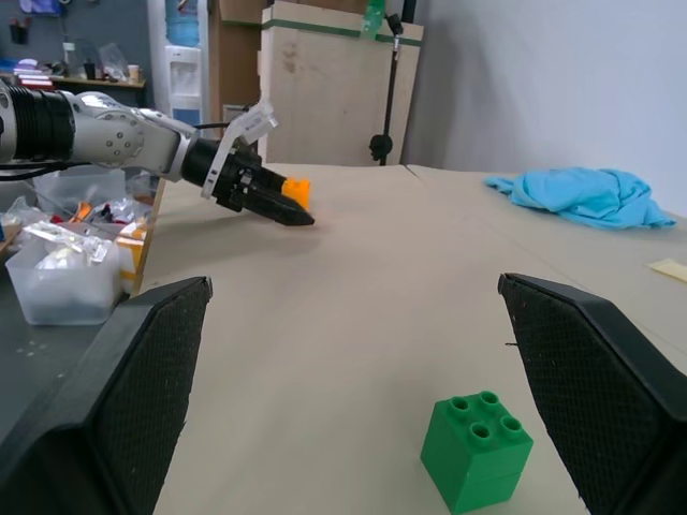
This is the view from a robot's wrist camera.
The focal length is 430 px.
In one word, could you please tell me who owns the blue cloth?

Unknown

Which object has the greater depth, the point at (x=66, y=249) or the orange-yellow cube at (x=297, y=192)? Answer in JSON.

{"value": "point at (x=66, y=249)"}

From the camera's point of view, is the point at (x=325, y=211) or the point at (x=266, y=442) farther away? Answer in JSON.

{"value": "point at (x=325, y=211)"}

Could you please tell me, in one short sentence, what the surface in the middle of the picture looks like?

It is a flat, plain beige tabletop.

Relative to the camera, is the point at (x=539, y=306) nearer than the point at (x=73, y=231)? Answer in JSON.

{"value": true}

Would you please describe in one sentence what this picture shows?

A beige table in a workshop-like room is seen between two black gripper fingers, with a green toy brick nearby, a crumpled blue cloth to the right, and a robot arm holding a small orange object at the far left.

